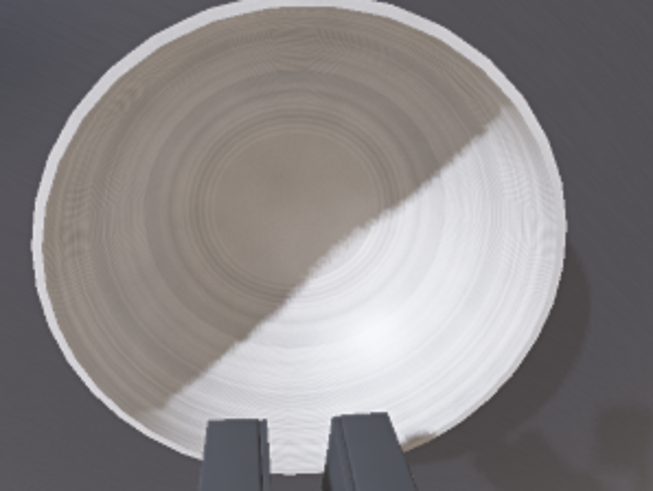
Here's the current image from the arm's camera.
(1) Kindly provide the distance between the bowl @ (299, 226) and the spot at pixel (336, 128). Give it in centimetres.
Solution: 4.1cm.
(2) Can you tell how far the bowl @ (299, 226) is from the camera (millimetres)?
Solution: 190mm.
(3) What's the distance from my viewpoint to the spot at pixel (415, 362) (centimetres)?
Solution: 18.6cm.
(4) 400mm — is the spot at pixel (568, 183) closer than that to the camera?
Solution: Yes.
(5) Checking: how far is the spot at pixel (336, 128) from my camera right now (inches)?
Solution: 6.8in.
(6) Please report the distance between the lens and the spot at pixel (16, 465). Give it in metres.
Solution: 0.240m.
